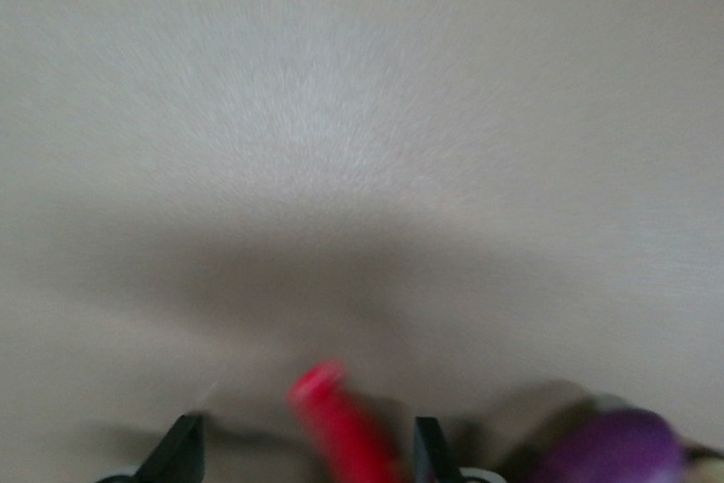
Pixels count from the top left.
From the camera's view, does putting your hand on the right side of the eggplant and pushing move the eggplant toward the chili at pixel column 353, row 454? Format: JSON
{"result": "yes"}
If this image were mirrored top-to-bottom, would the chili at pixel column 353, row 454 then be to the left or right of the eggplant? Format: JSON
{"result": "left"}
